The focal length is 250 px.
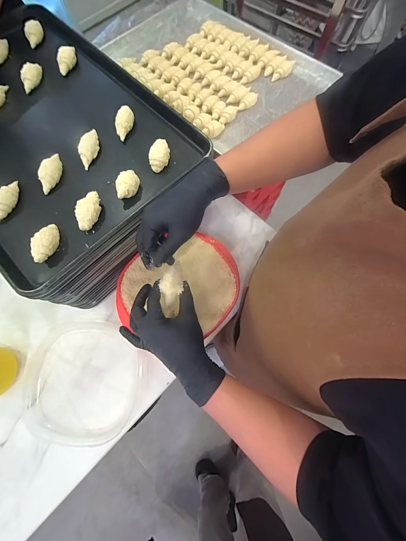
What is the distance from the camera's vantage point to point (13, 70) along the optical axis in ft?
1.686

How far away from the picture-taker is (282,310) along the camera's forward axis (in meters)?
0.300

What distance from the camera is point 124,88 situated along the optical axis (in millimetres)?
492

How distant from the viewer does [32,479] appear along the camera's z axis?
46.4 cm

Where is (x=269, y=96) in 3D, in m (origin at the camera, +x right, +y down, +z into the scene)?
(0.178, -0.468, 0.632)

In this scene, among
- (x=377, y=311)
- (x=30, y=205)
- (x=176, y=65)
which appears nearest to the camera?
(x=377, y=311)

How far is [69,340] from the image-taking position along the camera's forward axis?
527mm

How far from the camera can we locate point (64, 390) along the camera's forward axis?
51.2cm

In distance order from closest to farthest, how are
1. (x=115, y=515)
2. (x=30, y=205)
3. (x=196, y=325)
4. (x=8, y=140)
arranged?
(x=196, y=325), (x=30, y=205), (x=8, y=140), (x=115, y=515)

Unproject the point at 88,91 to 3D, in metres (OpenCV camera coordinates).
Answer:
(-0.256, -0.400, 0.518)

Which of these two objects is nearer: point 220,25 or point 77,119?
point 77,119

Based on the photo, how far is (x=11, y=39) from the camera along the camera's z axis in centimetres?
52.6

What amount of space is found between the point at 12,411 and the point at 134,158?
0.547m

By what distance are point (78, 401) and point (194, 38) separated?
986 millimetres

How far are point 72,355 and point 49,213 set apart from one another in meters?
0.298

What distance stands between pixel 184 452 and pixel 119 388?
1.046m

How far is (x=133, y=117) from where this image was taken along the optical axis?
1.494ft

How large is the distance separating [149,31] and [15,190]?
0.693m

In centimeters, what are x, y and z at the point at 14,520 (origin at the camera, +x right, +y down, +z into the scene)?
(-32.2, 42.5, 44.9)

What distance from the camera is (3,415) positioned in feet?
1.636

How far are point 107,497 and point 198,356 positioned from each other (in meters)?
1.347

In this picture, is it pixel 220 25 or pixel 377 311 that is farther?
pixel 220 25

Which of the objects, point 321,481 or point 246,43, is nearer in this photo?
point 321,481
